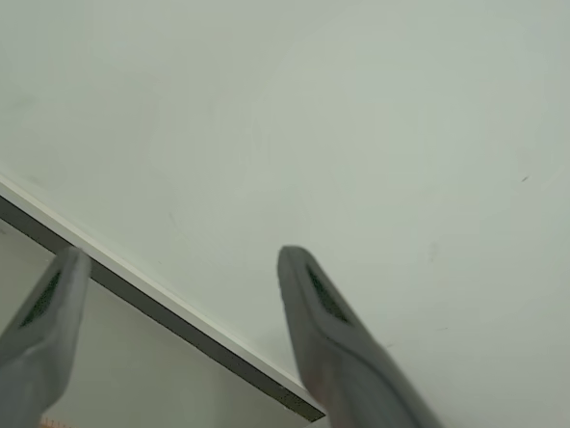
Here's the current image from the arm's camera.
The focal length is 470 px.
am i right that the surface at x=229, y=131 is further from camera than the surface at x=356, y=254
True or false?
False
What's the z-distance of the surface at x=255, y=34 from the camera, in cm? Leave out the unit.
60.6
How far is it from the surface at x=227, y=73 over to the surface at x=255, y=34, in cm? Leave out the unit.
6.0
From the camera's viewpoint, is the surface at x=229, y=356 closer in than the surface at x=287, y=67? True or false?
False
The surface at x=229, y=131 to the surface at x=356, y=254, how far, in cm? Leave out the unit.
29.8
